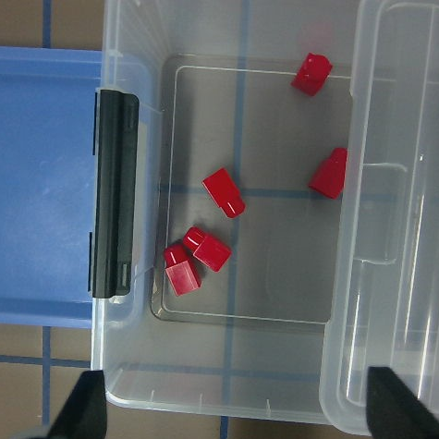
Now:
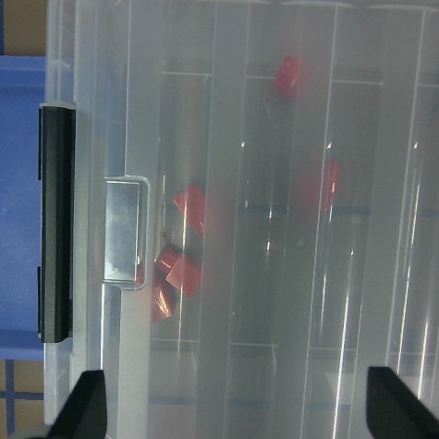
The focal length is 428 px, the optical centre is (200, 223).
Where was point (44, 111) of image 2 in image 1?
[101, 93]
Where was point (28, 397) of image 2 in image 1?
[63, 364]
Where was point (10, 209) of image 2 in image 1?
[52, 189]
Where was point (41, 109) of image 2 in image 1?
[97, 92]
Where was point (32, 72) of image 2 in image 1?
[77, 64]
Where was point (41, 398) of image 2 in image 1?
[74, 365]
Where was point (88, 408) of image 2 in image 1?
on the gripper
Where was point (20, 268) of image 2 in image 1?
[60, 243]
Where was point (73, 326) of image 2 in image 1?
[120, 285]
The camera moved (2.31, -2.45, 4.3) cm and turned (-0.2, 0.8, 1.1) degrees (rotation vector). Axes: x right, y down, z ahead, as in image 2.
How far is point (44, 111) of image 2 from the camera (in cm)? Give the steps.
In image 1: (101, 93)
Lens distortion: small
With the camera's turn undone = (101, 93) rotated by (0.2, -0.8, -1.1) degrees = (92, 93)
Parallax in x = 92 - 44 = 48 px
Pixels from centre = 92 - 200 = -108 px
Depth = (focal length * move right - pixels from centre * move ahead) / parallax = (428 * 2.31 - (-108) * 4.3) / 48 = (988.68 - (-464.4)) / 48 = 1453.08 / 48 = 30.3 cm
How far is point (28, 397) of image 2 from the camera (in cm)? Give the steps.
In image 1: (63, 364)
Lens distortion: small
With the camera's turn undone = (63, 364) rotated by (0.2, -0.8, -1.1) degrees = (59, 366)
Parallax in x = 59 - 28 = 31 px
Pixels from centre = 59 - 200 = -141 px
Depth = (focal length * move right - pixels from centre * move ahead) / parallax = (428 * 2.31 - (-141) * 4.3) / 31 = (988.68 - (-606.3)) / 31 = 1594.98 / 31 = 51.5 cm
